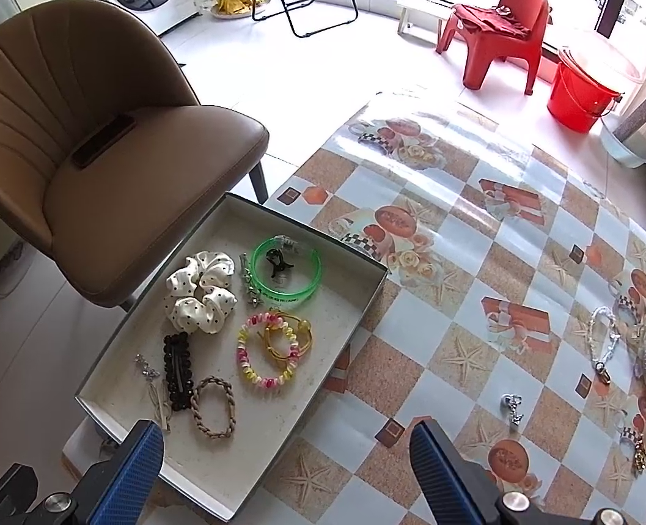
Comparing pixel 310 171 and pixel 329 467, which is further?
pixel 310 171

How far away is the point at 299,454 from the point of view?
1.066ft

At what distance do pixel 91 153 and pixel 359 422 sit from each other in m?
0.785

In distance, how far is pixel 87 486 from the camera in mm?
70

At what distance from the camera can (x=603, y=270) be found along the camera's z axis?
1.386 feet

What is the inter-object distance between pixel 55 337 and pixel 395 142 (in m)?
1.123

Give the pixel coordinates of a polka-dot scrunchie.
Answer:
[202, 299]

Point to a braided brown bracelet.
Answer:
[213,407]

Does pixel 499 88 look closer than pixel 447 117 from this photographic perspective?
No

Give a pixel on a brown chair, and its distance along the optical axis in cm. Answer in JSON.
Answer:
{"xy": [100, 155], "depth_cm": 71.3}

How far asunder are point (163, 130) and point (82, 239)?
29.5 cm

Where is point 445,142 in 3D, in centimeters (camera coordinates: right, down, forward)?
(18.3, -18.3, 52.1)

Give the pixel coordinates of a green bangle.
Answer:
(286, 272)

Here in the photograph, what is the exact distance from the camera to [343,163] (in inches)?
19.76

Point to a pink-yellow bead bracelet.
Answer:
[266,352]

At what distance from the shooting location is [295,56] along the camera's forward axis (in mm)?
1654

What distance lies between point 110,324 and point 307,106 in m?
1.097

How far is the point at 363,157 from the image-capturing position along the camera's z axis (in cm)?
50.8

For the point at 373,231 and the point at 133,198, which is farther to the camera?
the point at 133,198

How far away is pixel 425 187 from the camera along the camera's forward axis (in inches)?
19.00

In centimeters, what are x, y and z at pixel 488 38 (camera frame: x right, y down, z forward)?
(71.9, -98.6, 129.5)

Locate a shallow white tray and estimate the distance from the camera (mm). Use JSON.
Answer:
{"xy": [326, 363], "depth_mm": 367}

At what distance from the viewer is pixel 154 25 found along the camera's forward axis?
1788 mm
